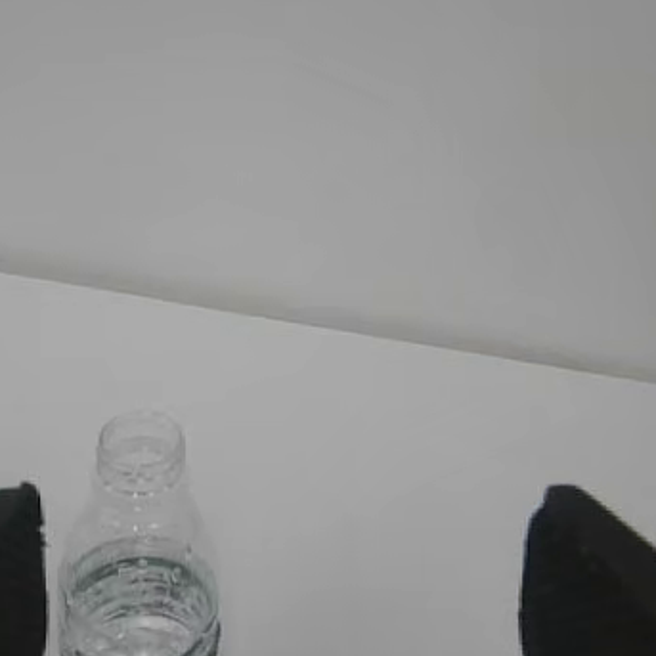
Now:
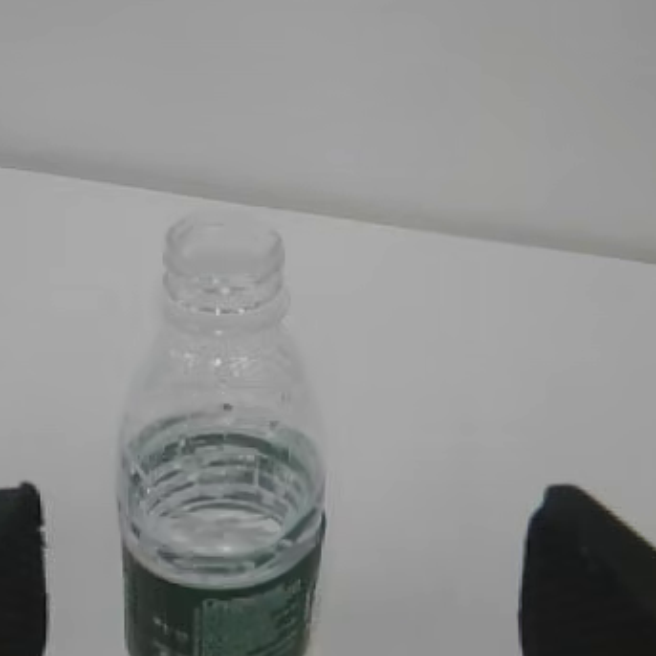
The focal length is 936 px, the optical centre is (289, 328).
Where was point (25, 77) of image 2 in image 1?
out of view
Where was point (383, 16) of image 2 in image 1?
[287, 154]
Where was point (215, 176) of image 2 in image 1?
[142, 276]
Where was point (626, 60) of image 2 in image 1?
[490, 197]
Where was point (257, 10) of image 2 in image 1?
[179, 144]
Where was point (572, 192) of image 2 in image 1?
[450, 299]
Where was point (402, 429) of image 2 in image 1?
[297, 521]
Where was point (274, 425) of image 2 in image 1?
[180, 563]
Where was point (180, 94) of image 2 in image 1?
[111, 208]
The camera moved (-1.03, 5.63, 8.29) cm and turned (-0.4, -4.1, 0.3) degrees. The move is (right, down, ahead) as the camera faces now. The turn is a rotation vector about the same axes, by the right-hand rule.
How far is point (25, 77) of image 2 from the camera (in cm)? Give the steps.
In image 1: out of view, so can't triangulate
Depth by eye ≈ 58.9 cm
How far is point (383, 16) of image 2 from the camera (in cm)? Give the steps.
In image 1: (287, 154)
Lens distortion: small
Corrected for the turn = (287, 154) rotated by (0.4, 4.1, -0.3) degrees = (353, 147)
Parallax in y = 147 − 16 = 131 px
Pixels from centre = 147 − 328 = -181 px
Depth = (focal length × move down − pixels from centre × move ahead) / parallax = (936 × 5.63 − (-181) × 8.29) / 131 = (5269.68 − (-1500.49)) / 131 = 6770.17 / 131 = 51.7 cm
